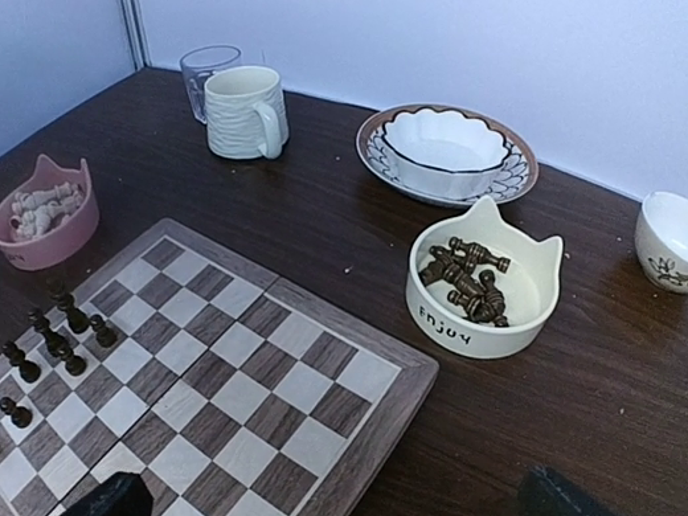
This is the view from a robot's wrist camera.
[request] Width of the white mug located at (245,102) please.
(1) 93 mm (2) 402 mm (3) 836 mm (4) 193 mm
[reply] 1
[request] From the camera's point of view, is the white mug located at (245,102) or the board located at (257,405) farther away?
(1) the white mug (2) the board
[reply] 1
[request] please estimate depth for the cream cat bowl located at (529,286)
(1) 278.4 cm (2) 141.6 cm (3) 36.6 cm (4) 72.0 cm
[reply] 3
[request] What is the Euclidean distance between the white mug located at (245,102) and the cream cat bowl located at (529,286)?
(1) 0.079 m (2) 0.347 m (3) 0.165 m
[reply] 2
